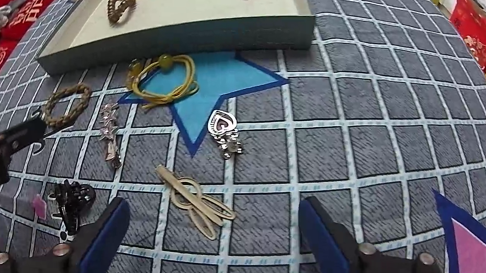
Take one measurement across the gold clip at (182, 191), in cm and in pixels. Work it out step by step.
Actual size ≈ 5.3 cm
Edge pixels: (155, 168), (221, 225)
Size in pixels = sqrt((221 - 155)^2 + (225 - 168)^2) = 87 px
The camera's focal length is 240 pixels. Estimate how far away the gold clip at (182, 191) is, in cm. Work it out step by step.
Distance = focal length * actual size / size in pixels = 240 * 5.3 / 87 = 14.6 cm
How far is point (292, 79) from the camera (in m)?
0.168
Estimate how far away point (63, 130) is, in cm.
18.8
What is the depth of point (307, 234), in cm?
9.5
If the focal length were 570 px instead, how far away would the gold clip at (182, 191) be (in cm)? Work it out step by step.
Distance = focal length * actual size / size in pixels = 570 * 5.3 / 87 = 34.7 cm
